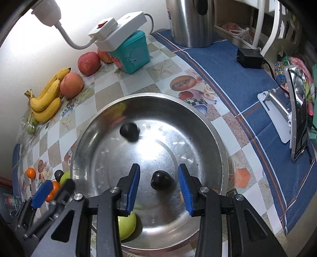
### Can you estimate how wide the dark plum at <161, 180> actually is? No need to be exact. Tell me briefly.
Just about 3 cm.

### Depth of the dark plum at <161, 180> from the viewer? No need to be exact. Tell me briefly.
14 cm or so.

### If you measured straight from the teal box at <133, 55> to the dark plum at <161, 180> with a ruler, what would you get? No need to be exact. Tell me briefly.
Close to 24 cm.

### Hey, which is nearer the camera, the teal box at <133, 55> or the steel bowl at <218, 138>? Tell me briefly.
Pretty sure it's the steel bowl.

